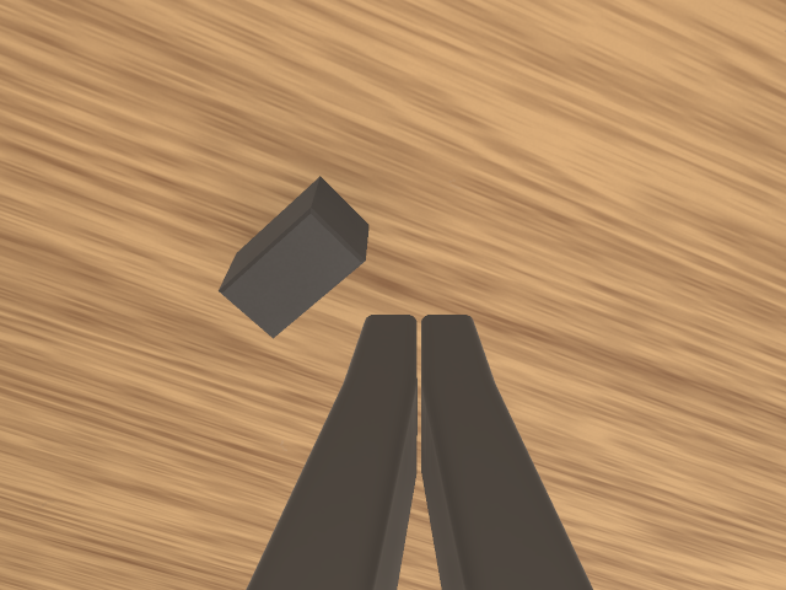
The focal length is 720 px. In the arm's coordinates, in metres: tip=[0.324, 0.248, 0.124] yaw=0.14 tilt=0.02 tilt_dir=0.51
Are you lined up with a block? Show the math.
Block: at (296, 258)
Going straight down, the gripper lands at: (411, 188)
Error right in the picture ≈ -0.030 m
Error up in the picture ≈ -0.009 m
Picture right, in the arm's axes = (cos(yaw), sin(yaw)) = (cos(0.14), sin(0.14)) = (0.990, 0.140)
Picture up, in the arm's axes = (-sin(yaw), cos(yaw)) = (-0.140, 0.990)
Move = error right × picture right + error up × picture up = -0.030 × (0.990, 0.140) + (-0.009) × (-0.140, 0.990) = (-0.028, -0.013) m
Target = tip + move = (0.324, 0.248) + (-0.028, -0.013) = (0.296, 0.235) m
Distance to move = √((-0.028)² + (-0.013)²) = 0.031 m
Lined up (within 0.02 m)? 0.031 ≥ 0.02, so no
